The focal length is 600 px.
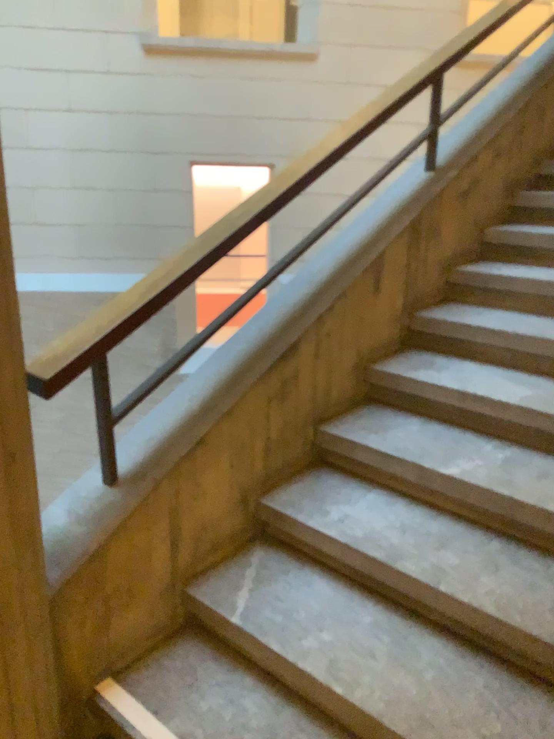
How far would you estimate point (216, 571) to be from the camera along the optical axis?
6.06 ft

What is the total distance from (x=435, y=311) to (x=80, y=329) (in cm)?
159

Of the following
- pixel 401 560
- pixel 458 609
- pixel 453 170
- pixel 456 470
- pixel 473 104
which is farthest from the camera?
pixel 473 104

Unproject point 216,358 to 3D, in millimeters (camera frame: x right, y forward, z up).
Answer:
(-196, 1992, 11)

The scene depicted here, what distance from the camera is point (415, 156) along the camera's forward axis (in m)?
2.61

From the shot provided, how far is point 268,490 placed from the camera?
2.02 meters

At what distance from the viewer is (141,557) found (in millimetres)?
1659

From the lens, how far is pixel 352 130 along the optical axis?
2.10 meters

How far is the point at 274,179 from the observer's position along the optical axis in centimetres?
196

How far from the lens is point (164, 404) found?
1.88m

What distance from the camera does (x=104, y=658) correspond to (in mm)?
1623

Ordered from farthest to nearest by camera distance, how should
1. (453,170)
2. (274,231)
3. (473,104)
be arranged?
(473,104), (453,170), (274,231)

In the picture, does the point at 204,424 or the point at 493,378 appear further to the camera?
the point at 493,378

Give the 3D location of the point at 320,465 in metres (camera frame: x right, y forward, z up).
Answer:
(0.16, 2.19, -0.38)

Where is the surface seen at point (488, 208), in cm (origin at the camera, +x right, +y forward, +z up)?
(104, 295, 75)

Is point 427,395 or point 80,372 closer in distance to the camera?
point 80,372

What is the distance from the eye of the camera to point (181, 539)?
1763 millimetres

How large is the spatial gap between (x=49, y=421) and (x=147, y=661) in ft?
2.60

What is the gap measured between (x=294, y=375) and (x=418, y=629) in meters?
0.85

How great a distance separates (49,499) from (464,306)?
1.84m

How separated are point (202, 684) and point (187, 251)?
1182 millimetres

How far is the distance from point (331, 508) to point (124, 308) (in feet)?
2.95

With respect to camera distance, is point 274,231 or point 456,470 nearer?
point 456,470
